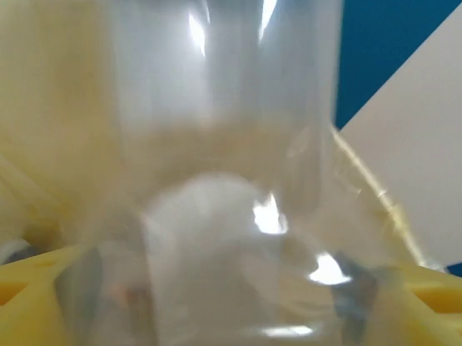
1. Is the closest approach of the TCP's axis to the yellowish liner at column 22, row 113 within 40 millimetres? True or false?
False.
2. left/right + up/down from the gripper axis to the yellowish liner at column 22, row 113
84 millimetres left and 22 millimetres up.
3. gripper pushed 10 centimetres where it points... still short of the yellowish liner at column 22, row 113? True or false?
False.
